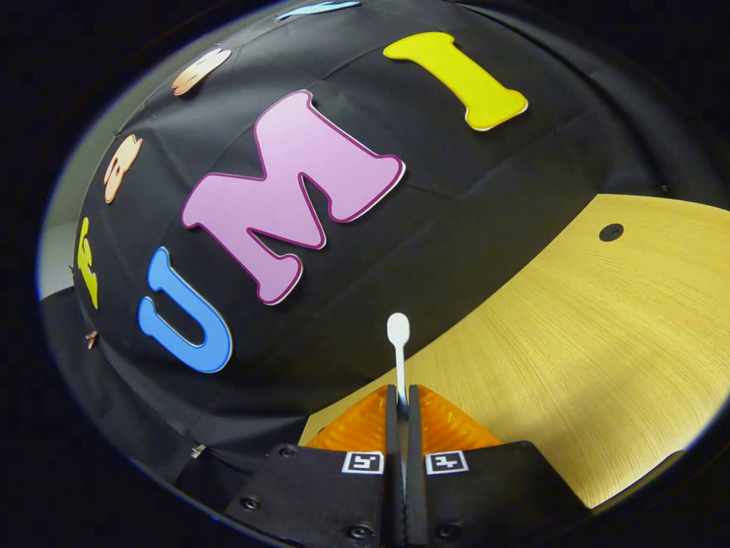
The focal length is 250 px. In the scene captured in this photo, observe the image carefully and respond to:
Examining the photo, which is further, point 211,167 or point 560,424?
point 211,167

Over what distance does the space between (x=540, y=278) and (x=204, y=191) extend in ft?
2.10

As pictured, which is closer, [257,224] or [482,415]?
[482,415]

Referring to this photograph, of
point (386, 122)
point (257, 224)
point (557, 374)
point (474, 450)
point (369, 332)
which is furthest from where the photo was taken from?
point (369, 332)

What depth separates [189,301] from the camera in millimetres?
430

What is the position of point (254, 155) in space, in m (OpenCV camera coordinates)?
(-0.193, -0.223, 0.338)

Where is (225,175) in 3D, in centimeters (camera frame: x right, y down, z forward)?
(-25.2, -19.4, 34.8)

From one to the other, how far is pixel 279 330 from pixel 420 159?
0.44m

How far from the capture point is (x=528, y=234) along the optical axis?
15.12 inches

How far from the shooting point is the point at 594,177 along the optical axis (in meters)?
0.31

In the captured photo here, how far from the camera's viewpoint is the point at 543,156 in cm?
31.0

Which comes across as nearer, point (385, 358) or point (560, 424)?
point (560, 424)

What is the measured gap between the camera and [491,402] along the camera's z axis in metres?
0.26

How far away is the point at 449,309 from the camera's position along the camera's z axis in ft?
1.49

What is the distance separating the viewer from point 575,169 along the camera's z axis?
30.9 centimetres

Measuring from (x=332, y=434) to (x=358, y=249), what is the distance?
34.4cm

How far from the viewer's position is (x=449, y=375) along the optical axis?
36.8cm

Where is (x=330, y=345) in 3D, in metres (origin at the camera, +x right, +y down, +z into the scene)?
(-0.075, 0.165, 0.486)

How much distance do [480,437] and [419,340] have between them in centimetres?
43.4

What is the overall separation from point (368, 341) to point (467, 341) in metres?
0.20

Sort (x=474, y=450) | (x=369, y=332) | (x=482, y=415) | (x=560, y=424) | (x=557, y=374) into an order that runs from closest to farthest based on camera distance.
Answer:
(x=474, y=450) < (x=560, y=424) < (x=557, y=374) < (x=482, y=415) < (x=369, y=332)

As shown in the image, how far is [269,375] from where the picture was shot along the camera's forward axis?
52.0cm

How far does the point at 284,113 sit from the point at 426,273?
40.9 centimetres
